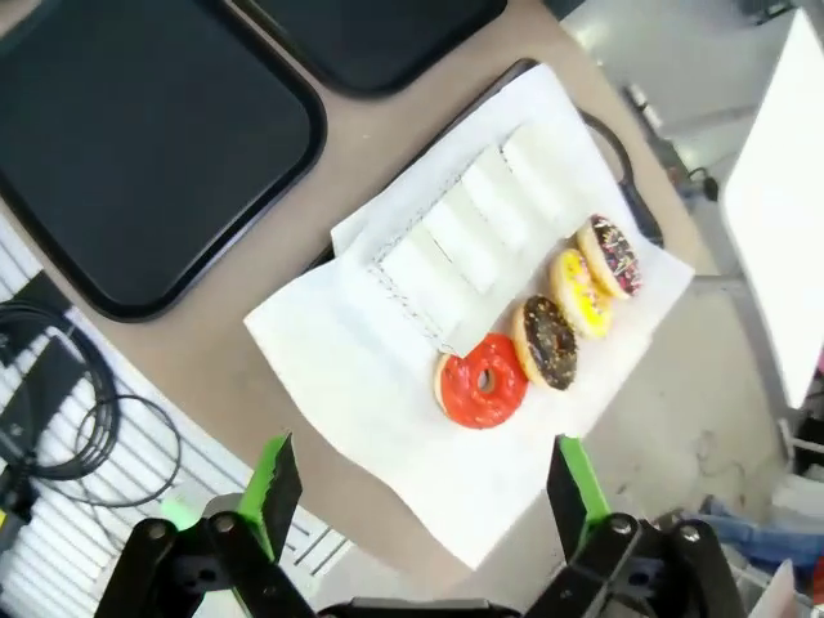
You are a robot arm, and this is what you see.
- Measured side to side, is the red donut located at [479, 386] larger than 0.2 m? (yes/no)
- no
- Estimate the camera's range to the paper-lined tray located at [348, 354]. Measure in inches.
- approx. 15.2 in
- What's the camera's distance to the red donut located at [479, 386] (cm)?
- approx. 42.0 cm
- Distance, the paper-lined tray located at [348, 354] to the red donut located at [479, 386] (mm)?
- approx. 124 mm
